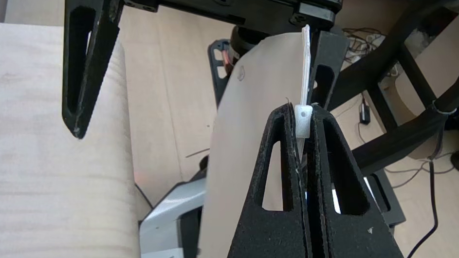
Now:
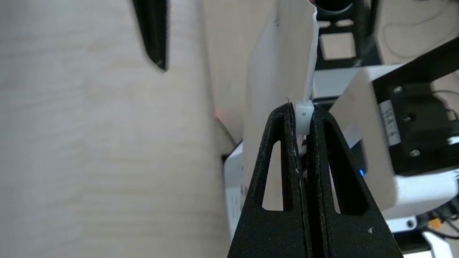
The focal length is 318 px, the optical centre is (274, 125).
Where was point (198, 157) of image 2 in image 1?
[110, 190]
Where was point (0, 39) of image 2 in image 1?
out of view
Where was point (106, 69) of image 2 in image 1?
[12, 102]
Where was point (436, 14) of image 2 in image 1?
hidden
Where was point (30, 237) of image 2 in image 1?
out of view
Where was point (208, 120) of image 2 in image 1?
[123, 155]
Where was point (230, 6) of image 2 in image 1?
[154, 72]
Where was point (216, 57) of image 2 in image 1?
[136, 120]
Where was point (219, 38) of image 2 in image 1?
[141, 102]
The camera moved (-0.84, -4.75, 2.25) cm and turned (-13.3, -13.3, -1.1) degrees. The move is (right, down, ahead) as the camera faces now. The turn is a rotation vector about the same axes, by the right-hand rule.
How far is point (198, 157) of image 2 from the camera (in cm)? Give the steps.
Same point in image 1: (110, 190)
Lens distortion: small
Without the rotation = (110, 190) rotated by (13.3, 13.3, 1.1) degrees = (197, 111)
Parallax in y = 111 − 157 = -46 px
Pixels from centre = 111 − 125 = -14 px
Depth = (focal length × move down − pixels from centre × move ahead) / parallax = (318 × (-4.75) − (-14) × 2.25) / (-46) = (-1510.5 − (-31.5)) / (-46) = -1479 / (-46) = 32.2 cm
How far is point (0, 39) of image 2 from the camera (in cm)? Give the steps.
Same point in image 1: out of view, so can't triangulate
Depth ≈ 32.9 cm
